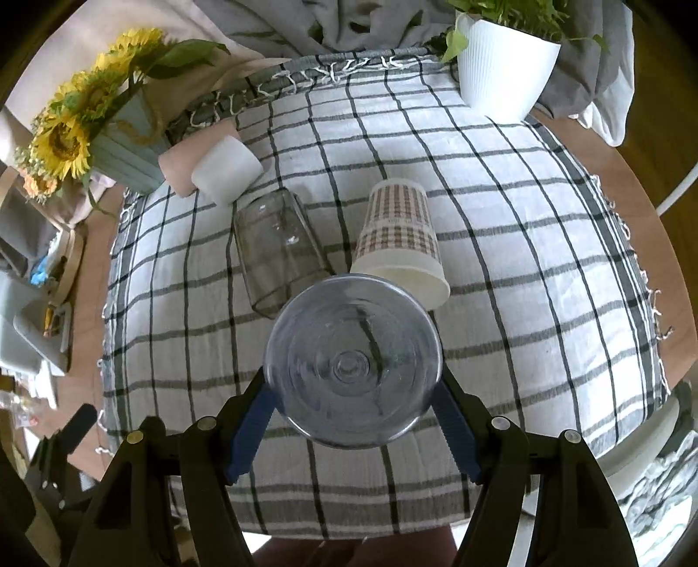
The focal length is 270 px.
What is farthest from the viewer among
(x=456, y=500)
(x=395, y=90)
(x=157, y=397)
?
(x=395, y=90)

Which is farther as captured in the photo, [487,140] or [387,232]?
[487,140]

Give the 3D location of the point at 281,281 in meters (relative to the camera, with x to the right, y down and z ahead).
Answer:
(-0.050, -0.012, 0.181)

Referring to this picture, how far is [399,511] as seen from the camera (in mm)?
166

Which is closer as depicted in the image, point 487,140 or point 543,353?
point 543,353

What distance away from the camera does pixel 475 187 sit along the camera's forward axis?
24.7 centimetres

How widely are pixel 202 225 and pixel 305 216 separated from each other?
0.537 ft

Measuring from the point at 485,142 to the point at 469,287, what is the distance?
20.4cm

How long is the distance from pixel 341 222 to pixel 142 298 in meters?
0.265

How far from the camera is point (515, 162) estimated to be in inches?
9.89

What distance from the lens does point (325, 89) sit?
335 mm

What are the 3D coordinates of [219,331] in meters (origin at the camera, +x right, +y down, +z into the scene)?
(-0.128, 0.031, 0.235)

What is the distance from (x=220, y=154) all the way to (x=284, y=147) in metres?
0.098

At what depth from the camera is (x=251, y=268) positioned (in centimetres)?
19.0

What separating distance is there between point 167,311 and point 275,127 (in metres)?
0.288

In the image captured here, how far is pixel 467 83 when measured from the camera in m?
0.260

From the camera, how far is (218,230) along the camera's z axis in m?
0.273

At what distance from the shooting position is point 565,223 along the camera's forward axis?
0.721 ft

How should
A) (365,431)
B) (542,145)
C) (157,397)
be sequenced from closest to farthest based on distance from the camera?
(365,431) → (157,397) → (542,145)

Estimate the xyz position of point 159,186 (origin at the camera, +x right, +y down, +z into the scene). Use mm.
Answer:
(-322, -187, 331)

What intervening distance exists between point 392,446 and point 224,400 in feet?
0.501

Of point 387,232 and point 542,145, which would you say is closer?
point 387,232

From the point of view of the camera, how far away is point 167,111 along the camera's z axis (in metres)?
0.304
